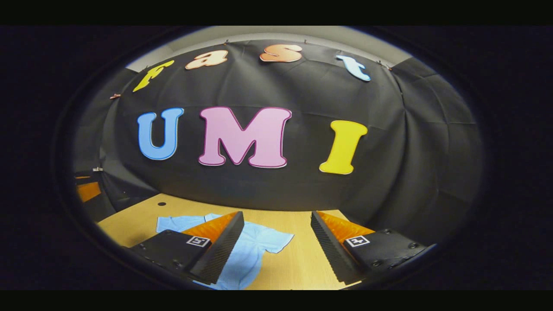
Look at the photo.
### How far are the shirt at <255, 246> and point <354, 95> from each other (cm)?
Approximately 80.8 centimeters.

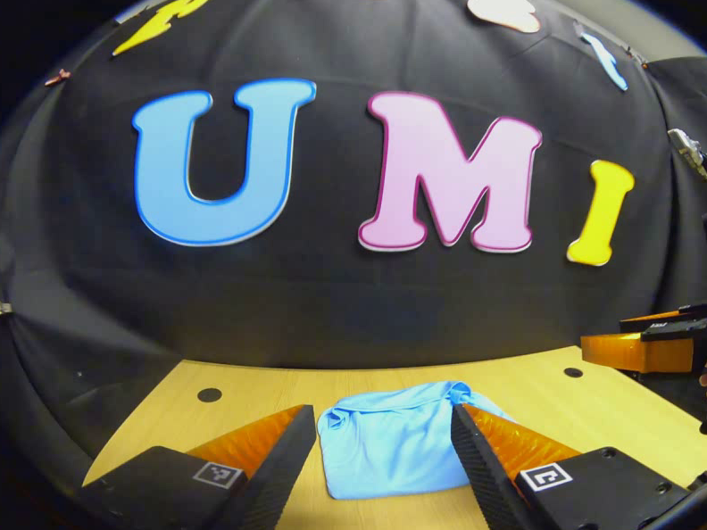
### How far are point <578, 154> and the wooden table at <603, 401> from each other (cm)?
Approximately 62.1 centimeters.

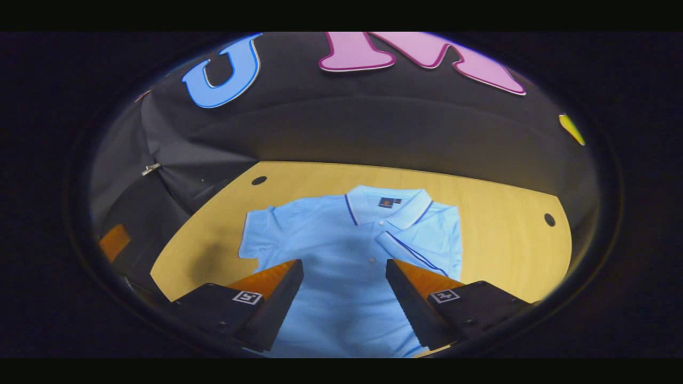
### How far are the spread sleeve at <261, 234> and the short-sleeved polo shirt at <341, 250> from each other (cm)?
Approximately 17.5 centimeters.

